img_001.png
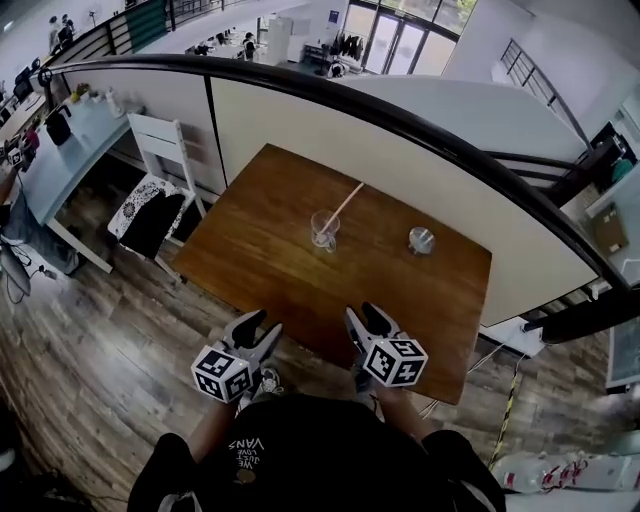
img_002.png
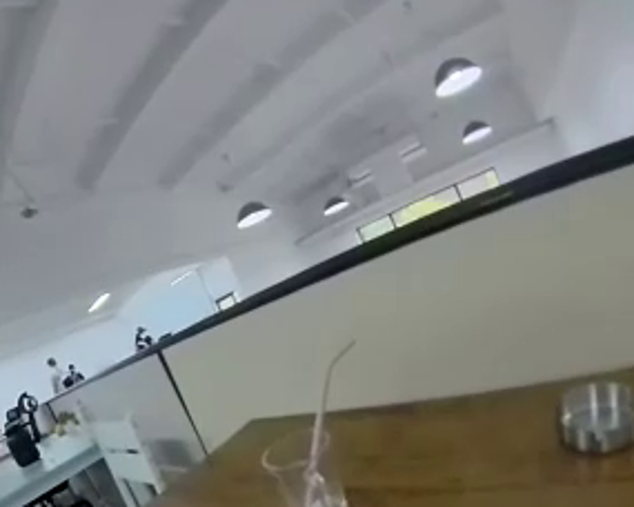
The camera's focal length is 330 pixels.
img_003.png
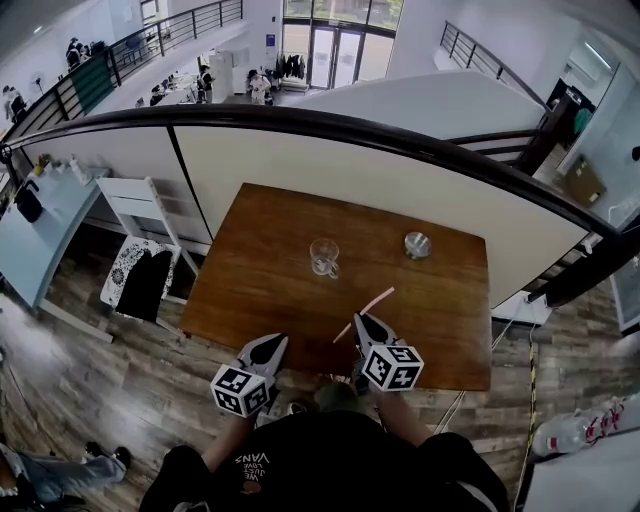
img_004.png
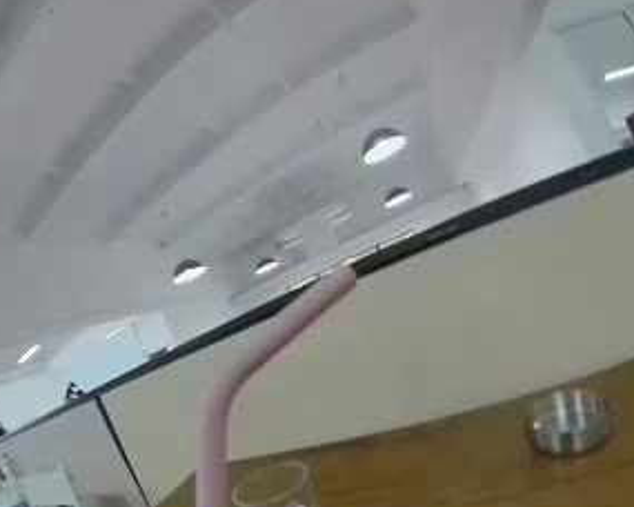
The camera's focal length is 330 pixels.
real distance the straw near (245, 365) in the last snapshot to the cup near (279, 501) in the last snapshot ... 22cm
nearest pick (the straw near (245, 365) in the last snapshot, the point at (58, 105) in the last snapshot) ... The straw near (245, 365) in the last snapshot
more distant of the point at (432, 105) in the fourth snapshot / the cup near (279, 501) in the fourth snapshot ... The point at (432, 105) in the fourth snapshot
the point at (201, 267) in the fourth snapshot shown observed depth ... 453cm
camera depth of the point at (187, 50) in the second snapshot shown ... 308cm
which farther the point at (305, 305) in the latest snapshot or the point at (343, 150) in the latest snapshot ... The point at (343, 150) in the latest snapshot
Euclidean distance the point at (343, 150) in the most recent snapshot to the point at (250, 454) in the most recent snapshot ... 532cm
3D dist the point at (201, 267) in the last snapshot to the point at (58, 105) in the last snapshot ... 267cm
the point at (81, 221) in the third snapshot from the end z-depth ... 379cm
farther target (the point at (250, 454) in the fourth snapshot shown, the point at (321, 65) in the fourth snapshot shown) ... The point at (321, 65) in the fourth snapshot shown
